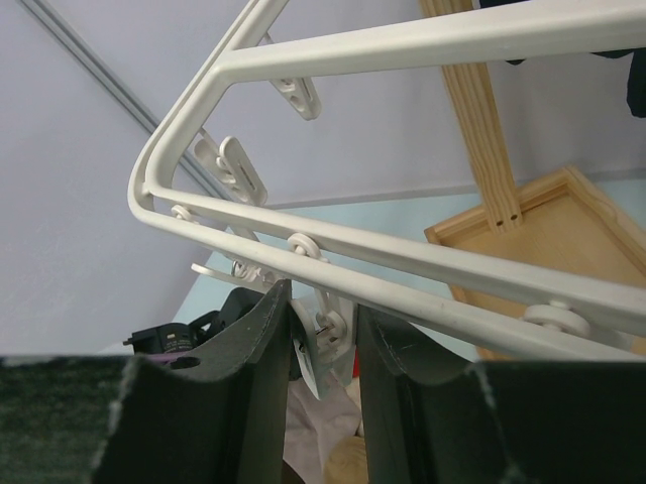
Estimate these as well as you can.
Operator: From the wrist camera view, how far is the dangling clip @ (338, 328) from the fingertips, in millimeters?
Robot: Roughly 16 mm.
